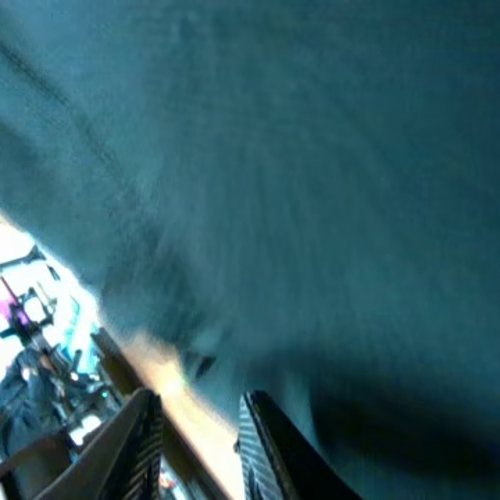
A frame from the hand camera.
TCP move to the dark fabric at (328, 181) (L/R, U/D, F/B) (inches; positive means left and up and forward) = [-0.9, 1.9, 0.2]
